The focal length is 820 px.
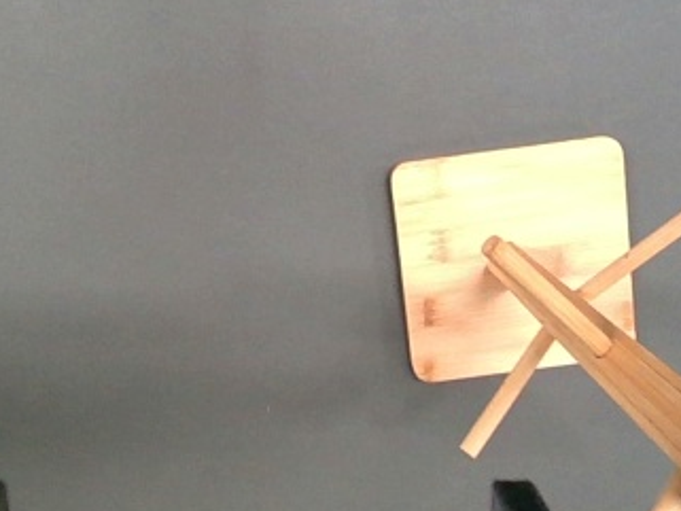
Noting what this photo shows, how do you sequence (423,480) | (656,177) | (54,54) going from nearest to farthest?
(54,54)
(656,177)
(423,480)

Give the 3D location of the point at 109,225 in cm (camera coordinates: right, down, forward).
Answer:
(-16.5, -2.1, 57.5)

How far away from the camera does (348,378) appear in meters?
0.607

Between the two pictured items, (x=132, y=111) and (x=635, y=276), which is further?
(x=635, y=276)

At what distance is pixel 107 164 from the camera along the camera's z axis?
56.6 centimetres

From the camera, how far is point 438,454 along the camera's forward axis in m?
0.623

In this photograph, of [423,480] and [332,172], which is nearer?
[332,172]

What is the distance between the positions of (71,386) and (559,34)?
42.8cm

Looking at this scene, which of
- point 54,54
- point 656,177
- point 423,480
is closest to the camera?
point 54,54

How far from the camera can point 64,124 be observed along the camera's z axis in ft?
1.832

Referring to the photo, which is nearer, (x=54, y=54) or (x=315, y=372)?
(x=54, y=54)

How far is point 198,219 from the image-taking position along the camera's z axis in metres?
0.577

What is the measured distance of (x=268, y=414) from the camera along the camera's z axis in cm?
61.0

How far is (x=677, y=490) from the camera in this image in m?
0.290

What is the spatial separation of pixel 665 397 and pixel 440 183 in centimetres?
28.1

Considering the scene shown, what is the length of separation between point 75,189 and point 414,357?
0.886ft

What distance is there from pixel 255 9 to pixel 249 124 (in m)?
0.078

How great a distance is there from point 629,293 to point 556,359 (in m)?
0.069

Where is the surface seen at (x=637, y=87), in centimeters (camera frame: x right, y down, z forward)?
(20.5, -11.6, 57.5)

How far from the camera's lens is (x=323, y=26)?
0.555 m

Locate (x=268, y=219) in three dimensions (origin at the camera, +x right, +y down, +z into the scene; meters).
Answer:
(-0.052, -0.026, 0.580)

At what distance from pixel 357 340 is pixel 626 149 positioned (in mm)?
232

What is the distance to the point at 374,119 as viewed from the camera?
57.0cm
